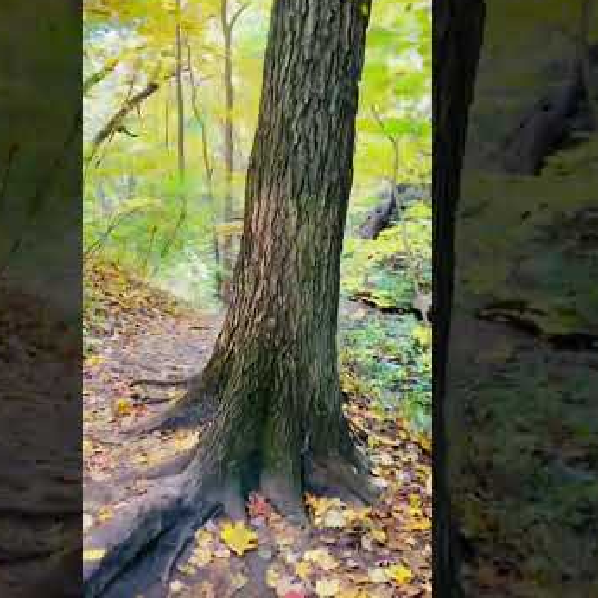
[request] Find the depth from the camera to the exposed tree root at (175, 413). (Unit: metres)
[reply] 2.89
